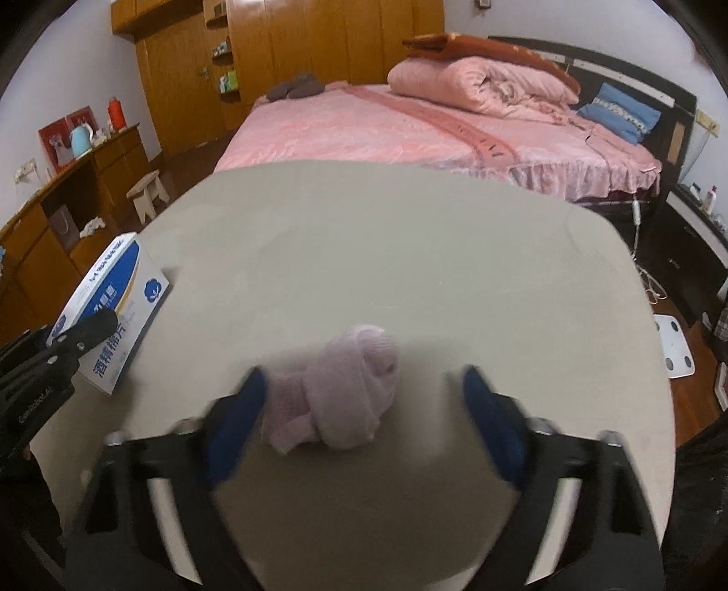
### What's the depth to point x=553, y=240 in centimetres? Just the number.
19.6

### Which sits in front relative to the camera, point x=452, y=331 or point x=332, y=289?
point x=452, y=331

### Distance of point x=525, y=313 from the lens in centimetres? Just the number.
15.2

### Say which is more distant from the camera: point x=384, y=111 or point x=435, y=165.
point x=384, y=111

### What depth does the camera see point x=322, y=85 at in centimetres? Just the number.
131.6

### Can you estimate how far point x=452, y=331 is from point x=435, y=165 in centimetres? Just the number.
49.3

